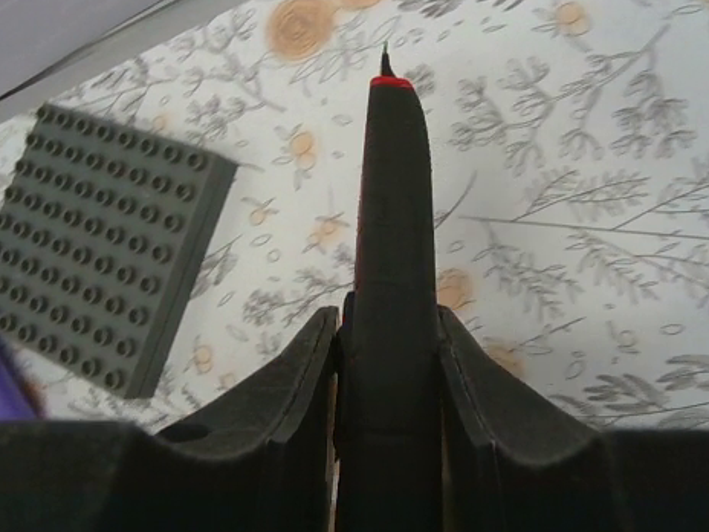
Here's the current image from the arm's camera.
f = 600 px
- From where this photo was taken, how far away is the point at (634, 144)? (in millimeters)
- 237 millimeters
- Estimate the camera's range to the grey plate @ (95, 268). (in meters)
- 0.309 meters
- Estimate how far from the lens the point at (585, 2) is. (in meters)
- 0.253 meters
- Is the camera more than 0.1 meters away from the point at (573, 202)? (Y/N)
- Y
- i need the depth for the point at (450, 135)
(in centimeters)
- 26.9 centimeters
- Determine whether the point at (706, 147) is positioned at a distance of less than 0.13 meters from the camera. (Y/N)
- N
